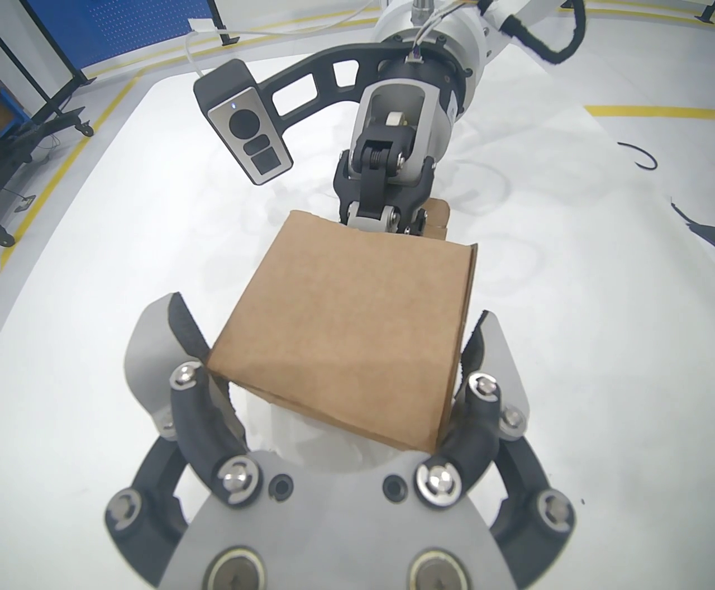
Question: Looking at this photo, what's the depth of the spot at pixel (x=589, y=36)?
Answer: 161.6cm.

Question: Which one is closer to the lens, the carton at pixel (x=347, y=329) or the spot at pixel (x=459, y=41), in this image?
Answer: Pretty sure it's the carton at pixel (x=347, y=329).

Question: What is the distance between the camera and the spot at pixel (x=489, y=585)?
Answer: Looks like 4.2cm.

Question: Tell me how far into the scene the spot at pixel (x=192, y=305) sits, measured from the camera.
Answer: It's 19.9cm away.

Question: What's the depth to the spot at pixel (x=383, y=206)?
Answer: About 12.2cm from the camera.

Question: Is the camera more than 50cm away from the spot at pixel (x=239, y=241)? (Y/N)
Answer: N

